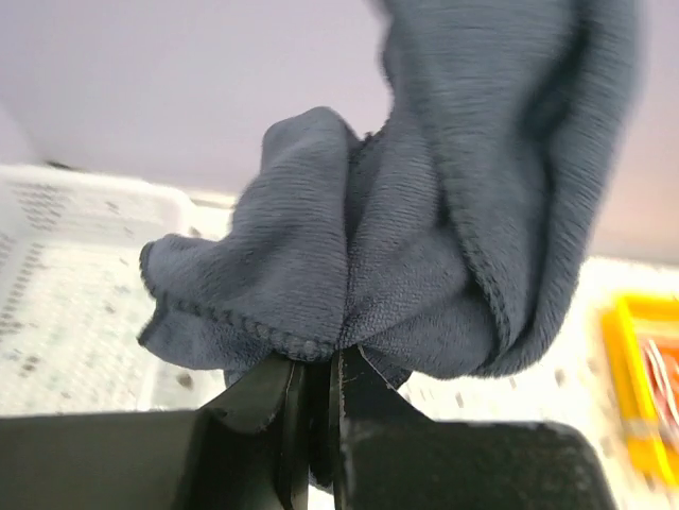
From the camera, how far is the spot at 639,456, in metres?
around 0.031 metres
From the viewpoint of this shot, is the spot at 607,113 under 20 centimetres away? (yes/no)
yes
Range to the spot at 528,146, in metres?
around 0.121 metres
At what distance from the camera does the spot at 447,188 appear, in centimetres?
around 11.3 centimetres
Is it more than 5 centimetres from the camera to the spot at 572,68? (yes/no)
yes
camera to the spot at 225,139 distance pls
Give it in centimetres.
around 52.9 centimetres
